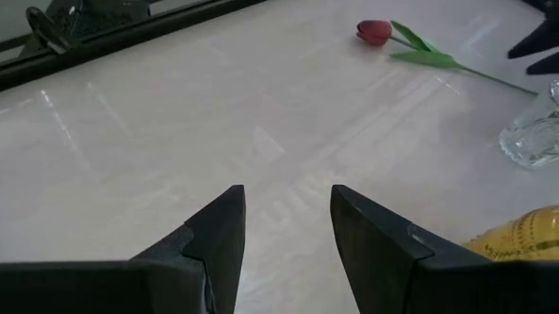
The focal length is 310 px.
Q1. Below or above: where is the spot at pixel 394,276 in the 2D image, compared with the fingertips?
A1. below

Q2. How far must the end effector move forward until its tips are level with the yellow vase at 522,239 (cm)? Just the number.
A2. 6.6

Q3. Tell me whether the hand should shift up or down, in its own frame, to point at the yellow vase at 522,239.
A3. down

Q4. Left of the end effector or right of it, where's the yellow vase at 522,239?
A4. right

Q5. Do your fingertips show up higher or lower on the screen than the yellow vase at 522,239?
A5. higher

